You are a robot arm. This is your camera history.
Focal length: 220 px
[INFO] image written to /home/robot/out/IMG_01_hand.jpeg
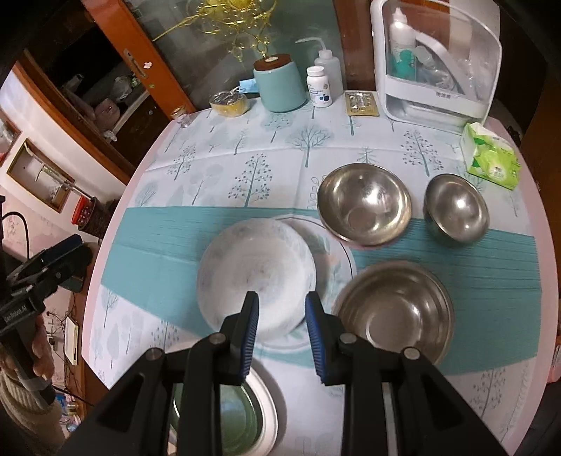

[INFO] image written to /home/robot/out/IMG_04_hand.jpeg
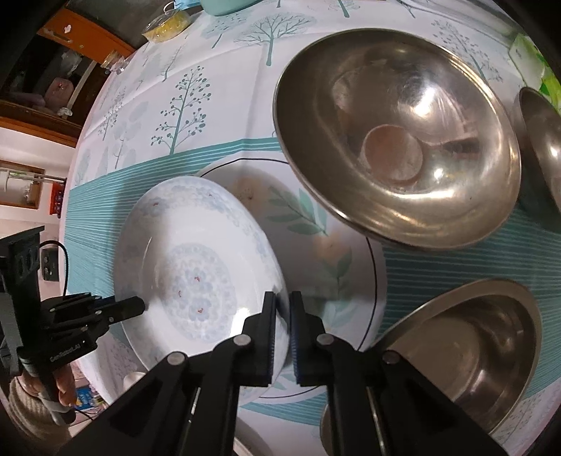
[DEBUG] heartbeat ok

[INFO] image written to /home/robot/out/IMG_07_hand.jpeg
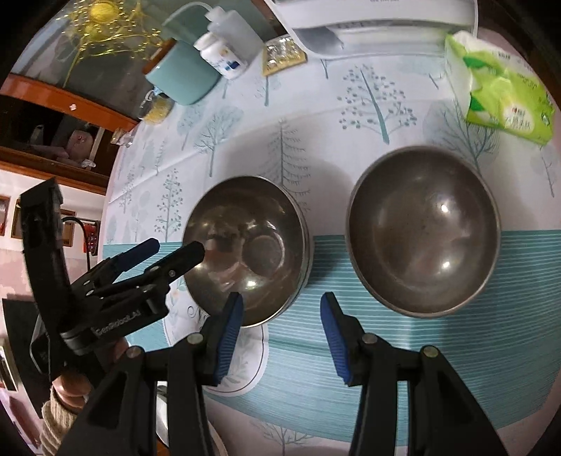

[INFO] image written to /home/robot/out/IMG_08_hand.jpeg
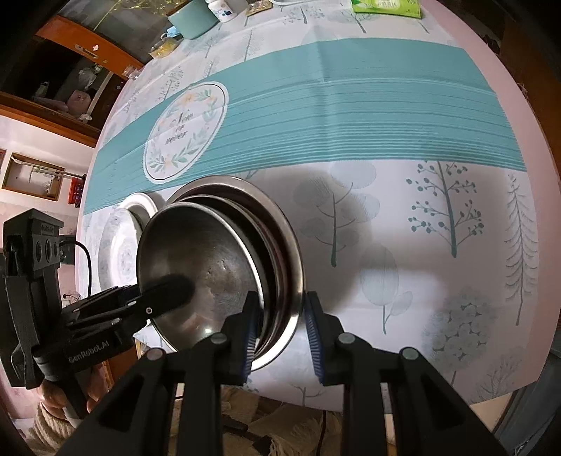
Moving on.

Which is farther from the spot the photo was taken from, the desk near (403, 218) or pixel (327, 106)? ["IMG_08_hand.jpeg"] Pixel (327, 106)
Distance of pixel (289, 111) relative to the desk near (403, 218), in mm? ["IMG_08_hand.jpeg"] 174 mm
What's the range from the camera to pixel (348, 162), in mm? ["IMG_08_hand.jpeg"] 191 mm
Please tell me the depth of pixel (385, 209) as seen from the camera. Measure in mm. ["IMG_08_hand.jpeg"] 175 mm
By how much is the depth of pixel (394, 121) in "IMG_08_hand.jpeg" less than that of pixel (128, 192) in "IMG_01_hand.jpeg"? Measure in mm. 353 mm
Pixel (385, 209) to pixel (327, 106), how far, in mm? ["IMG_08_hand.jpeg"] 135 mm
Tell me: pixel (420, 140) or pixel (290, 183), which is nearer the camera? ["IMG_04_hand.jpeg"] Pixel (420, 140)
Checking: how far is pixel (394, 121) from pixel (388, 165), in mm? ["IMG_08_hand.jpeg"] 55 mm
